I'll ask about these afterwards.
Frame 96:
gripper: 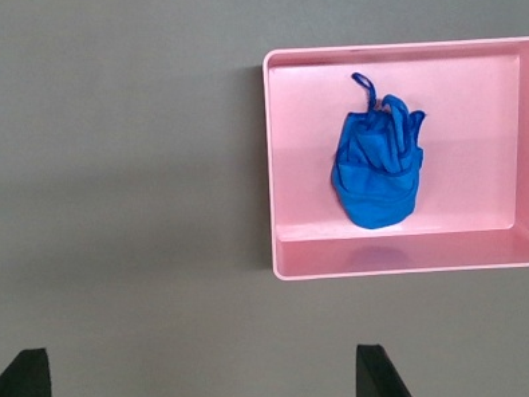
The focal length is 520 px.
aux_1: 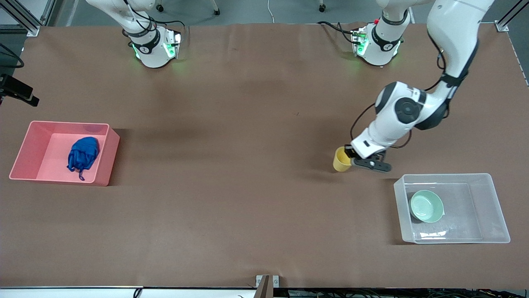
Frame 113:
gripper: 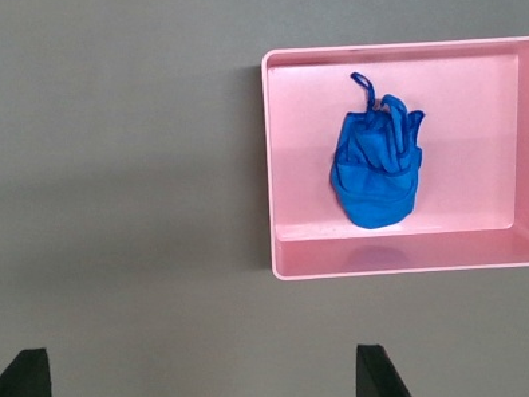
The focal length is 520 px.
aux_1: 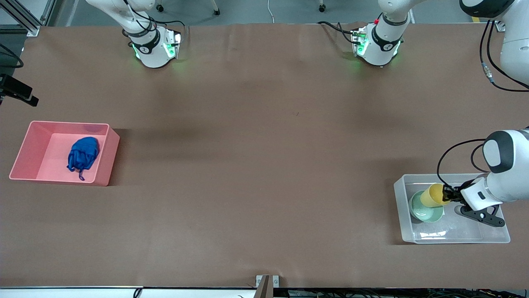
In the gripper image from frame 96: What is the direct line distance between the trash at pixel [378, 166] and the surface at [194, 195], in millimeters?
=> Estimated: 223 millimetres.
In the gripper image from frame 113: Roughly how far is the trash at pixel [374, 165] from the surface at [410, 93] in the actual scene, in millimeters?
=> Around 99 millimetres, point to point.
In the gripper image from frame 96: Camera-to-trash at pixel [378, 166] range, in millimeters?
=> Depth: 612 millimetres.
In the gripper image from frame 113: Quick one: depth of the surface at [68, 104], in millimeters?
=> I'd say 606 millimetres.
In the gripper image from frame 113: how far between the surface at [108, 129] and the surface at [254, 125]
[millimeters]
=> Just about 178 millimetres.
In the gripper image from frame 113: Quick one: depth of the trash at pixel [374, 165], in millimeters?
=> The trash at pixel [374, 165] sits about 614 millimetres away.
